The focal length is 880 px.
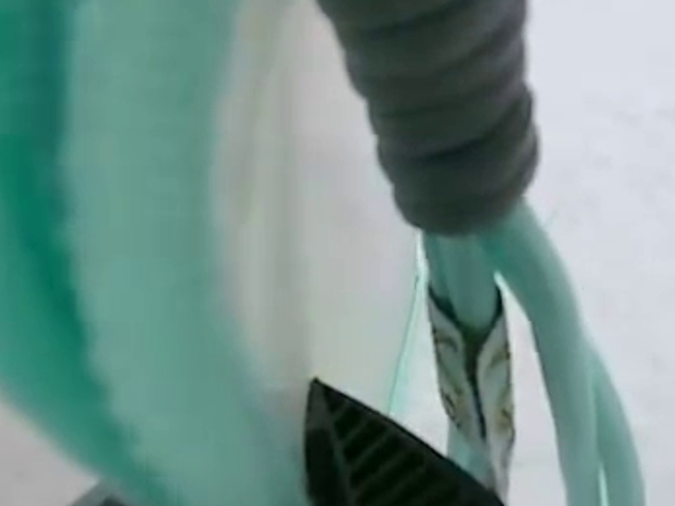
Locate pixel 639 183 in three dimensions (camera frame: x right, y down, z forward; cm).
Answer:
(8.3, -1.9, 24.7)

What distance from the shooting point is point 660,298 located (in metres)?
0.233

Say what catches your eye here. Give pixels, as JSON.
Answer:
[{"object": "mint pouch", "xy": [43, 133]}]

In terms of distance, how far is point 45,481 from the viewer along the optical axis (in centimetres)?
22.1

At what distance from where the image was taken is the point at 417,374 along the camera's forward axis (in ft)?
0.673

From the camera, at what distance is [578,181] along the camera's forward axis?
0.248 m

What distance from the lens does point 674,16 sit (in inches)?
10.57

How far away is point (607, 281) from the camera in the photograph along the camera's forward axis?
0.775 feet

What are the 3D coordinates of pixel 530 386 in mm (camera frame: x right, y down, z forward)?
(48, 33, 225)

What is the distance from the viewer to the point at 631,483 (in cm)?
21.3

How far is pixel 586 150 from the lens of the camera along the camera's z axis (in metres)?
0.252
